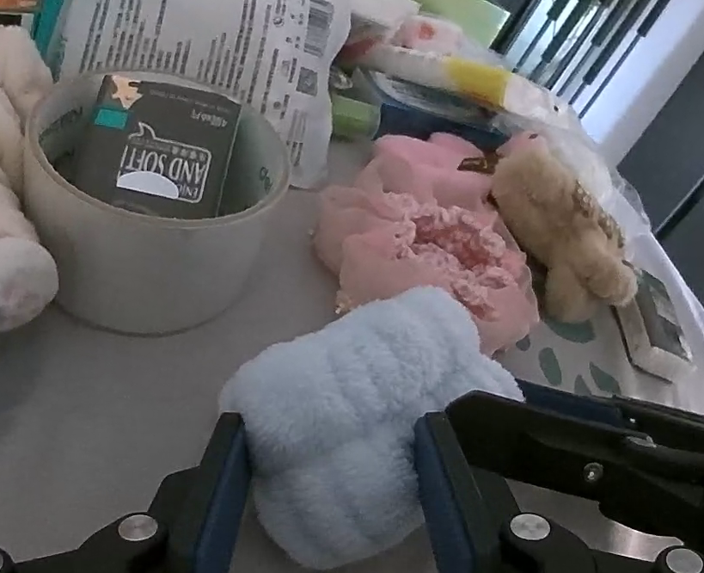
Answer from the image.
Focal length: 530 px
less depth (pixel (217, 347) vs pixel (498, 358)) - pixel (217, 347)
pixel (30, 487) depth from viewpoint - 4.0 inches
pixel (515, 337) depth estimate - 7.6 inches
